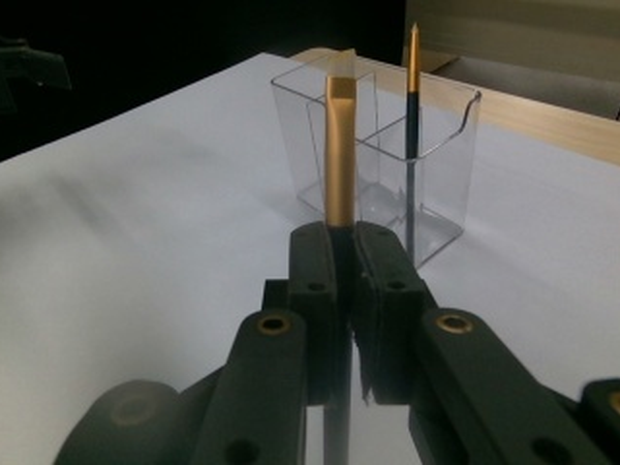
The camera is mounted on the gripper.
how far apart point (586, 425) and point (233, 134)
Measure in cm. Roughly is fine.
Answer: 44 centimeters
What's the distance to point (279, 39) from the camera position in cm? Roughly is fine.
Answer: 130 centimeters
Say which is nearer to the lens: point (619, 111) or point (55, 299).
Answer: Point (55, 299)
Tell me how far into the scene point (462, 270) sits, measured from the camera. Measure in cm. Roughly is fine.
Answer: 27 centimeters
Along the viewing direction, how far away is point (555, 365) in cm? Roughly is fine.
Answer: 21 centimeters
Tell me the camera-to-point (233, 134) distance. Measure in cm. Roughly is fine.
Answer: 46 centimeters
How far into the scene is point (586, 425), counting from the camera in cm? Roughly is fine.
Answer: 6 centimeters
